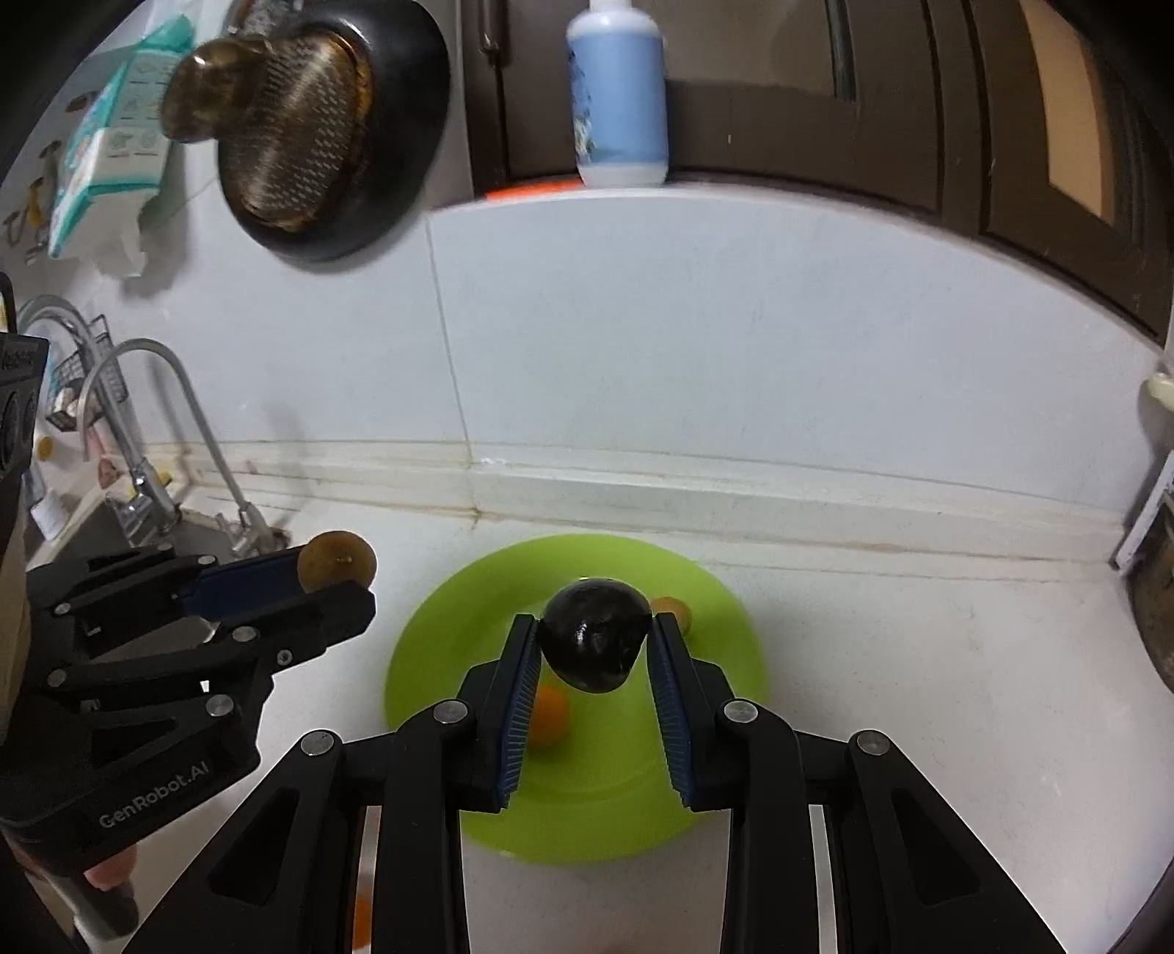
To pick up the dark fruit at (593, 627), how wide is it across (cm)? Answer in JSON.
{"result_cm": 2.6}

Which is the far one, the small orange fruit at (552, 710) or the tap at (254, 534)? Answer in JSON.
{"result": "tap"}

depth of the plate
Measure in cm. Answer in JSON.
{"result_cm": 19.1}

Estimate how far from the lens the dark fruit at (593, 627) is. Measure in cm. Answer in JSON.
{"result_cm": 10.7}

Camera-to-soap bottle range (cm)? Answer in JSON.
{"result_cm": 19.6}

